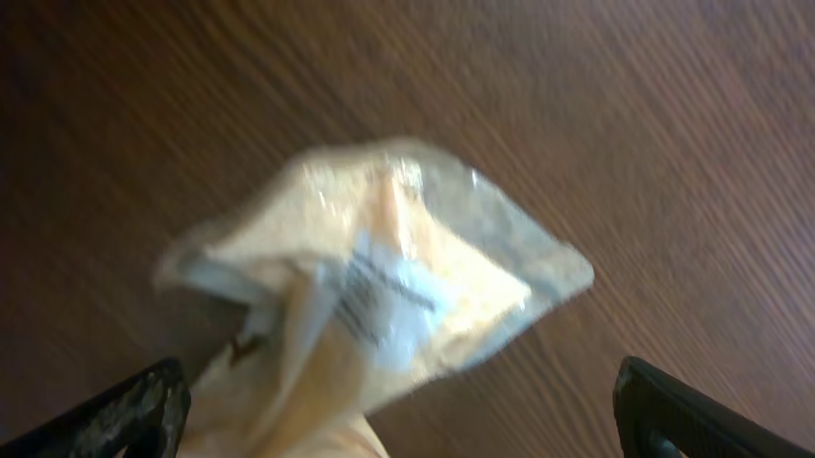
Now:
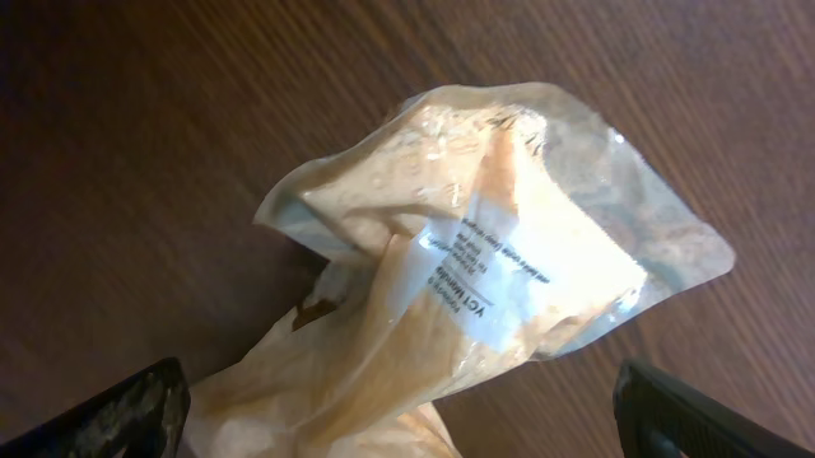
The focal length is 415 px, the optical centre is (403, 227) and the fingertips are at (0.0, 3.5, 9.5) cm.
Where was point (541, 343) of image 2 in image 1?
[442, 360]
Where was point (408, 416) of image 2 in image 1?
[339, 436]
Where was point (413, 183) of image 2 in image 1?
[302, 235]
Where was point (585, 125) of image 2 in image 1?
[451, 172]
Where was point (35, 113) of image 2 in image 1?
out of view
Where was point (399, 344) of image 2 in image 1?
[317, 373]
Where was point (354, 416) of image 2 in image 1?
[282, 440]
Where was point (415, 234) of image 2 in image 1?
[312, 278]
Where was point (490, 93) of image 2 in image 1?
[364, 151]
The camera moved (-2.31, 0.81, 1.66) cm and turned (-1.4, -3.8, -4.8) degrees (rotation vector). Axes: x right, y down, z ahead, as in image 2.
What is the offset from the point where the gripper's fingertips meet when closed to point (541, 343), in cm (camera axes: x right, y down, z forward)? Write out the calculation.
Match in image 1: (442, 360)
Lens distortion: small
Corrected for the turn = (442, 360) rotated by (1.4, 3.8, 4.8) degrees = (459, 354)
Shift in x = 459 − 541 = -82 px
Pixels from centre = 459 − 403 = 56 px
Depth = (focal length × move right − pixels from centre × move ahead) ÷ shift = (415 × (-2.31) − 56 × 1.66) ÷ (-82) = (-958.65 − 92.96) ÷ (-82) = -1051.61 ÷ (-82) = 12.8 cm
Right of the camera = (x − centre x) × depth ÷ focal length = (541 − 403) × 12.8 ÷ 415 = 4.3 cm
Down from the camera = (y − centre y) × depth ÷ focal length = (343 − 227) × 12.8 ÷ 415 = 3.6 cm
From the fingertips = (right, down, depth) − fingertips = (4.3, 3.6, 12.8) − (0.0, 3.5, 9.5) = (4.3, 0.1, 3.3) cm
Would the fingertips close on that exact spot? no
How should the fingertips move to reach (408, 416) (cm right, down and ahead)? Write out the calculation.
Match in image 1: (339, 436)
Lens distortion: small
Corrected for the turn = (339, 436) rotated by (1.4, 3.8, 4.8) degrees = (351, 417)
Shift in x = 351 − 408 = -57 px
Pixels from centre = 351 − 403 = -52 px
Depth = (focal length × move right − pixels from centre × move ahead) ÷ shift = (415 × (-2.31) − (-52) × 1.66) ÷ (-57) = (-958.65 − (-86.32)) ÷ (-57) = -872.33 ÷ (-57) = 15.3 cm
Right of the camera = (x − centre x) × depth ÷ focal length = (408 − 403) × 15.3 ÷ 415 = 0.2 cm
Down from the camera = (y − centre y) × depth ÷ focal length = (416 − 227) × 15.3 ÷ 415 = 7.0 cm
From the fingertips = (right, down, depth) − fingertips = (0.2, 7.0, 15.3) − (0.0, 3.5, 9.5) = (0.2, 3.5, 5.8) cm
Would the fingertips close on that exact spot? no
